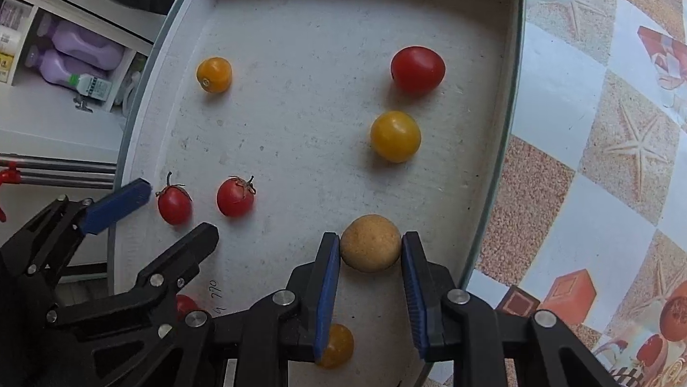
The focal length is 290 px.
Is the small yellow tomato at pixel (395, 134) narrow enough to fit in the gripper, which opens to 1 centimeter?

No

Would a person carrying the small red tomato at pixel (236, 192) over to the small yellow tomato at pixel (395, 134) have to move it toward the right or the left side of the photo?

Right

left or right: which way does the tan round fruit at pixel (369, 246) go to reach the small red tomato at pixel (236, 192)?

Left

